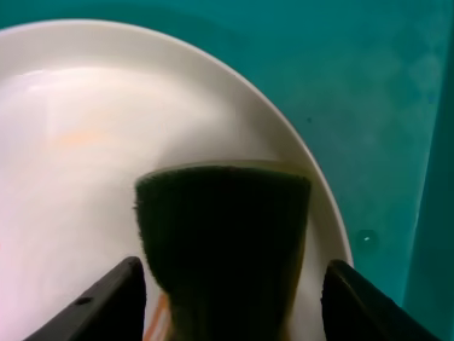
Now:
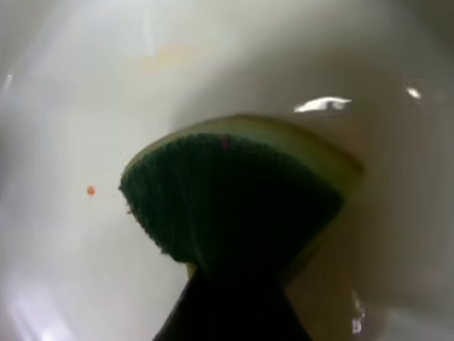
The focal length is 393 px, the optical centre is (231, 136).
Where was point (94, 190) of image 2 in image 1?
out of view
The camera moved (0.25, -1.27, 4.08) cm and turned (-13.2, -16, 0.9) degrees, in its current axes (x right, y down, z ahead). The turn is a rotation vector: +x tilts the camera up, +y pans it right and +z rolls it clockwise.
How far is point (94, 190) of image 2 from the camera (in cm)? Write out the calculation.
In image 1: out of view, so can't triangulate
Estimated depth ≈ 12.9 cm
